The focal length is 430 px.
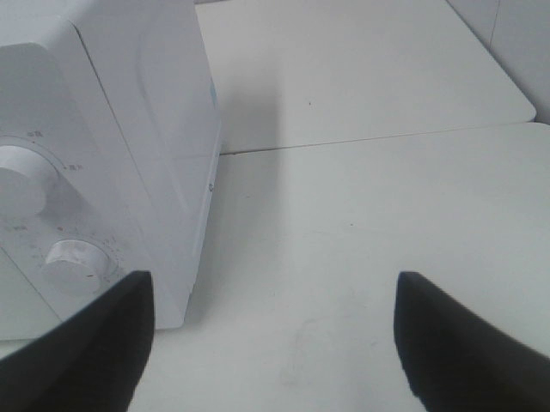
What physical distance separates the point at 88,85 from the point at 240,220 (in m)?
0.252

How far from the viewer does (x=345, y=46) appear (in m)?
0.753

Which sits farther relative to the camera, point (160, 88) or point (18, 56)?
point (160, 88)

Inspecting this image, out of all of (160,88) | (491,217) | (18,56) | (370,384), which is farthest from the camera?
(491,217)

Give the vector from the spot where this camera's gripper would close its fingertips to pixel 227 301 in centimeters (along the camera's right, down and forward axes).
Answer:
(-4.2, 6.7, 25.7)

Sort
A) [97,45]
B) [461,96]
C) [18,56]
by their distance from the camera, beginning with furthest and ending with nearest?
[461,96] → [97,45] → [18,56]

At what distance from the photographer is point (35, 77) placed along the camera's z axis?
20.4cm

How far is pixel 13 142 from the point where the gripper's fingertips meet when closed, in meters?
0.181

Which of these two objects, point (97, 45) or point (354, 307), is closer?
point (97, 45)

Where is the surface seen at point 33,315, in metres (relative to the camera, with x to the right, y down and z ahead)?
(-0.185, 0.096, 0.332)

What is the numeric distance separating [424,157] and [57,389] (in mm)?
485

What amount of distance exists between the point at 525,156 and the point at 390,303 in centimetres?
25.5

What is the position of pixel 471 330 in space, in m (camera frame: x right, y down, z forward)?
(0.040, 0.029, 0.088)

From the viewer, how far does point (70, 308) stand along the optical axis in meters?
0.325

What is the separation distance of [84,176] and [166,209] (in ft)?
0.287

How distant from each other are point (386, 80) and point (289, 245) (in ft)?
1.145

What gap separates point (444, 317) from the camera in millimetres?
93

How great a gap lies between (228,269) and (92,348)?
1.076ft

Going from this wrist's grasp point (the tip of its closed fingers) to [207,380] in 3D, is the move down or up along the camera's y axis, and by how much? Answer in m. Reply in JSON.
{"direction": "down", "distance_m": 0.112}

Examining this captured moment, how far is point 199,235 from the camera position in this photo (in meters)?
0.408

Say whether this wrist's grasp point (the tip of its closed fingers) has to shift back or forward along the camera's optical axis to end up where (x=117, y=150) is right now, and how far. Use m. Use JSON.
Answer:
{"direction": "forward", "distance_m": 0.131}

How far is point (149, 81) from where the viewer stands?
313 millimetres

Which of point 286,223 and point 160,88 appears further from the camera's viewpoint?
point 286,223

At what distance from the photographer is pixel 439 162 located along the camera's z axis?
48.8 cm

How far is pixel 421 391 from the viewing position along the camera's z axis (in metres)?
0.104

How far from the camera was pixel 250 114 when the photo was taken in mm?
615

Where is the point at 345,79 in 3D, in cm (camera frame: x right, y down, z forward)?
(10.9, -17.0, 66.2)
